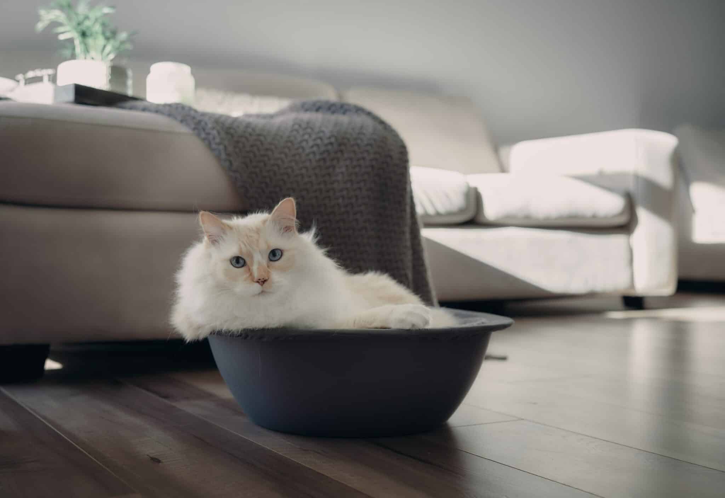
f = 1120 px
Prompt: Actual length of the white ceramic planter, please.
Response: 0.14 meters

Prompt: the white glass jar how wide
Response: 0.10 meters

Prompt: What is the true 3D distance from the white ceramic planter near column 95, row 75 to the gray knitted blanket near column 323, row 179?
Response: 0.56 meters

